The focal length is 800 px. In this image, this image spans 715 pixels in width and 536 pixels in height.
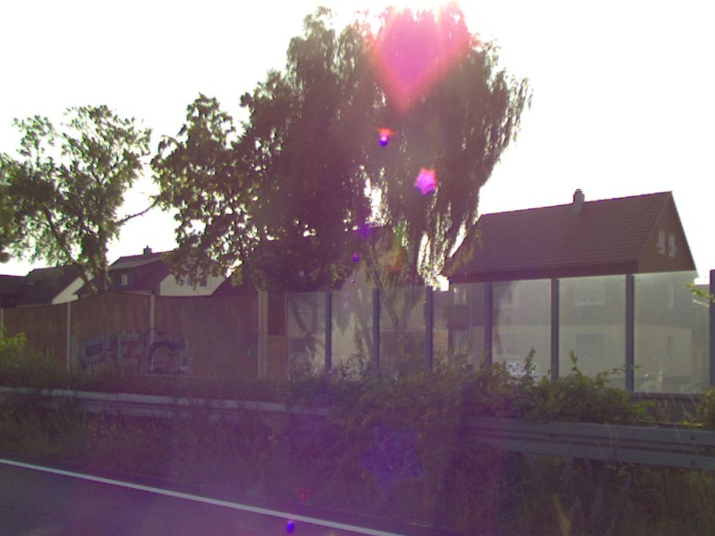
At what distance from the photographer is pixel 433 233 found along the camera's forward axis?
29.8 m

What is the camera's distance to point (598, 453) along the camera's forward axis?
6737 mm

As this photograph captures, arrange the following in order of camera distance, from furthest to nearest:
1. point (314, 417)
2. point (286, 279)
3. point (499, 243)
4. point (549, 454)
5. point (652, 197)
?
point (499, 243)
point (652, 197)
point (286, 279)
point (314, 417)
point (549, 454)

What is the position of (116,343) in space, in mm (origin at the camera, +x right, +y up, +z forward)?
(-9761, -2964, 31990)

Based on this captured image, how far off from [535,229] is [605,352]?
357 inches

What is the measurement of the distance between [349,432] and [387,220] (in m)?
21.6

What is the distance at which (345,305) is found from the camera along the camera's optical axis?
173 ft

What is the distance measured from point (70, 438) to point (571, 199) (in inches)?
1571

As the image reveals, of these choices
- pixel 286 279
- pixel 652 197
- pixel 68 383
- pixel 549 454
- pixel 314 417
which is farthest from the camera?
pixel 652 197

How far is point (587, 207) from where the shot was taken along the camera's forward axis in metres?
47.0

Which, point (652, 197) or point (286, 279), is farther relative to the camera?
point (652, 197)

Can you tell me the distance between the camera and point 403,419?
7836 millimetres

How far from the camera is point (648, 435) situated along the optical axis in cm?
646

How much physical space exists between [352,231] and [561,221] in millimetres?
19941

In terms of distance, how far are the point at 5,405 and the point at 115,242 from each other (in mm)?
31048

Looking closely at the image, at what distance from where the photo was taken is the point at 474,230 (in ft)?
102

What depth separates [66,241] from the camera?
38.1 meters

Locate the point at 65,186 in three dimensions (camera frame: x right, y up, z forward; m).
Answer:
(-13.73, 3.70, 37.43)

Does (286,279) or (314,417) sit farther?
(286,279)

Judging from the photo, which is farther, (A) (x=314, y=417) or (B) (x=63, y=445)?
(B) (x=63, y=445)

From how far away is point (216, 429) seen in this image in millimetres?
9552

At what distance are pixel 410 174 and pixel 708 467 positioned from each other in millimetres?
22958

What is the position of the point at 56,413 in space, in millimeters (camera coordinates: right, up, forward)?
(-4599, -2153, 11948)
